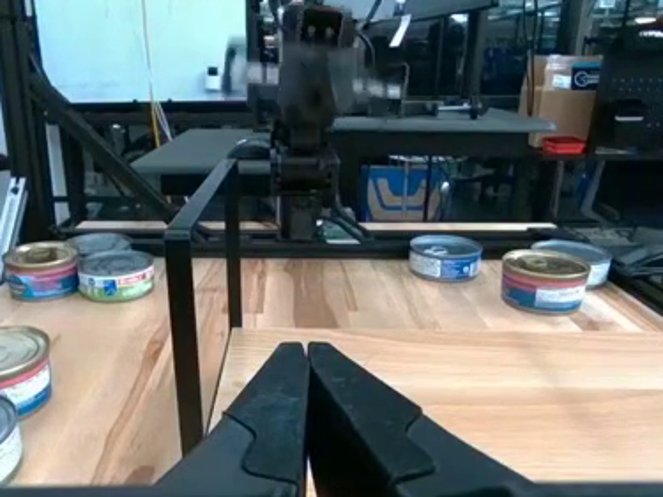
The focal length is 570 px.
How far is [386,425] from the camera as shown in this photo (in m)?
0.073

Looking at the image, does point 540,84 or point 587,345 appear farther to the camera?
point 540,84

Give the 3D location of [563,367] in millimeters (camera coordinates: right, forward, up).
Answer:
(158, 419, -83)

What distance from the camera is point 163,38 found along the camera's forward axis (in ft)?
9.730

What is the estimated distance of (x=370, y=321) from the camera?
59.0 cm

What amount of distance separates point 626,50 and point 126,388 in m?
2.371

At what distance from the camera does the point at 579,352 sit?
44.1 cm

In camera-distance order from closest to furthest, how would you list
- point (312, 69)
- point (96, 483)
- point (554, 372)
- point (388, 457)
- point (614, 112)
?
point (388, 457)
point (96, 483)
point (554, 372)
point (312, 69)
point (614, 112)

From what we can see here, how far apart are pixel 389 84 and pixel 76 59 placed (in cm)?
292.7

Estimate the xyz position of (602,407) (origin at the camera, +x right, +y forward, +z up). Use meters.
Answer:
(0.163, 0.372, -0.098)

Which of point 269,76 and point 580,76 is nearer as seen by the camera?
point 269,76

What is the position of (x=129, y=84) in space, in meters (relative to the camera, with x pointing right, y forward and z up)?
(-1.100, 3.052, 0.898)

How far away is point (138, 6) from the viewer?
9.535 feet

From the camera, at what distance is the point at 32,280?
58.9 cm

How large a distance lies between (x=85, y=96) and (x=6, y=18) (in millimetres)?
2688

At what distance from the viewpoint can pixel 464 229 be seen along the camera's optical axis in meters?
0.899

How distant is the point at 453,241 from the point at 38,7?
9.876 ft

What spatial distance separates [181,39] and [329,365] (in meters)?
3.185

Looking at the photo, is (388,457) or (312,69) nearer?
(388,457)

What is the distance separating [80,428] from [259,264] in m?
0.380

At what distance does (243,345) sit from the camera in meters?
0.419

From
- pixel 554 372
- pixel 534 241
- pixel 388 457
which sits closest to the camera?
pixel 388 457

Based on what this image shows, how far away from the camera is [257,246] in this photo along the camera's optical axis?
77.6 centimetres
